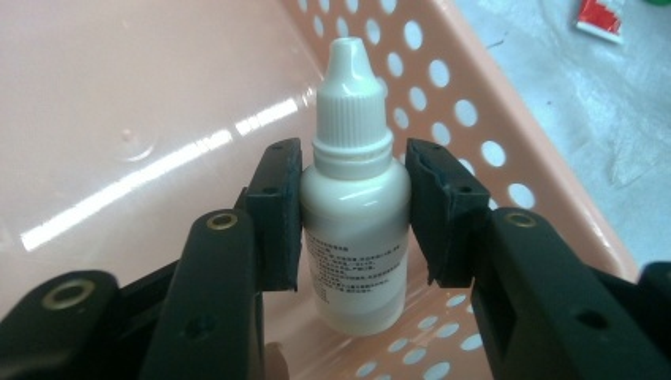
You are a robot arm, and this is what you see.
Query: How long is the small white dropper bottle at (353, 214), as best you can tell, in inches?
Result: Roughly 3.6 in.
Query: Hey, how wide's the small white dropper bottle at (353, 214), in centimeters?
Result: 3.1 cm
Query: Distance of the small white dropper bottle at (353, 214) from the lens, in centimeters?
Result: I'd say 9.2 cm.
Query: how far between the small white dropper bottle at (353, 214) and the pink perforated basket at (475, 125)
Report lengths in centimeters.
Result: I get 4.8 cm.
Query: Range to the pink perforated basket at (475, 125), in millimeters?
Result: That's 105 mm.
